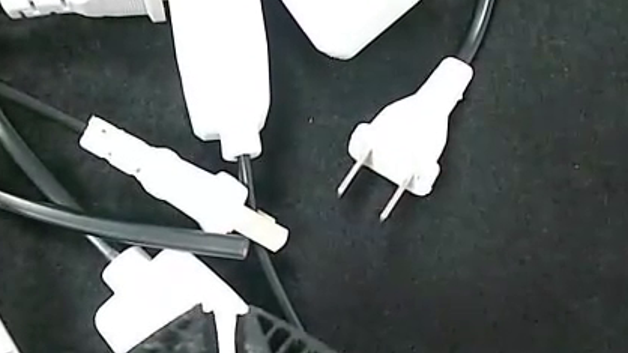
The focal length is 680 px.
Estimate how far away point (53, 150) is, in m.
0.18
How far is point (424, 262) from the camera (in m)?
0.18
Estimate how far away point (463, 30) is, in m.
0.19
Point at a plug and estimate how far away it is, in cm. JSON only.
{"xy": [400, 146], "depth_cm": 17.4}
